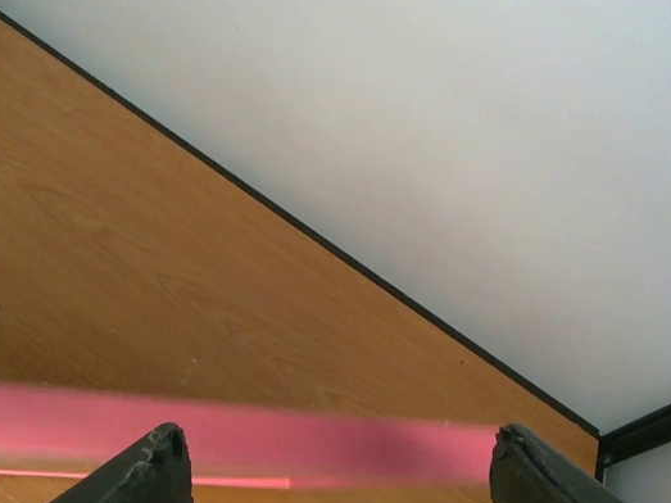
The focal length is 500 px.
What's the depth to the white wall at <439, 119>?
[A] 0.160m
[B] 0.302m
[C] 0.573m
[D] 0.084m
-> [C]
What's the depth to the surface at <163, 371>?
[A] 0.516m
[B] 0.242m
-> [A]
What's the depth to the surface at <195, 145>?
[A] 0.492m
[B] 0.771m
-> [B]
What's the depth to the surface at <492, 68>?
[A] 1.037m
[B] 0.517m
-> [B]
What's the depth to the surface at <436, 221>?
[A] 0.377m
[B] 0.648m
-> [B]
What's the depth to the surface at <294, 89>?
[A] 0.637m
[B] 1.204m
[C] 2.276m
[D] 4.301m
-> [A]
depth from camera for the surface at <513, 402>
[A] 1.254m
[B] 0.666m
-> [B]
